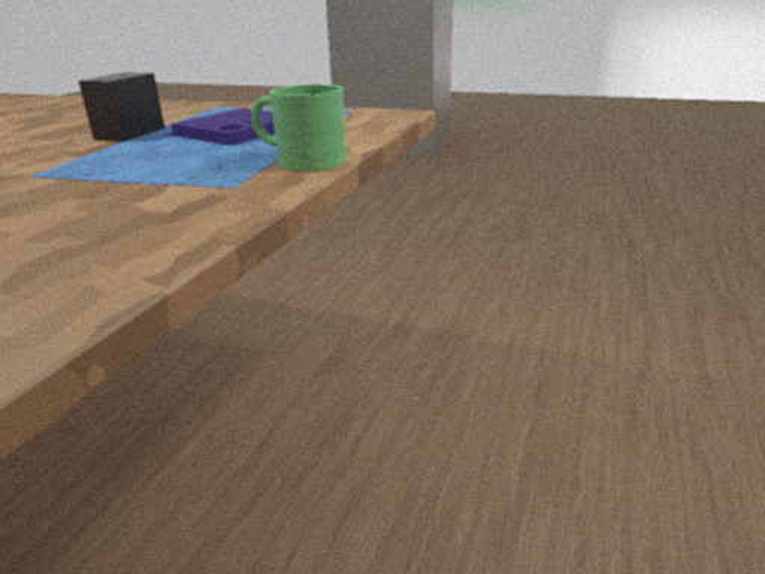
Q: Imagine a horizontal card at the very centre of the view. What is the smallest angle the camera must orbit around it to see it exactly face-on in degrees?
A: 63
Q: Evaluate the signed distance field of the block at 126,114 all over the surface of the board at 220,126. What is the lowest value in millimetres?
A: 42
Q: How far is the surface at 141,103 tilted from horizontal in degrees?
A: 90
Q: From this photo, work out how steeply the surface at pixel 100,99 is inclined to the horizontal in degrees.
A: 90
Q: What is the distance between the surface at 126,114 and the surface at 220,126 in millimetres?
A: 127
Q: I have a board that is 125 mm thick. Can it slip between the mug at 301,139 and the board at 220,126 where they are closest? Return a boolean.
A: false
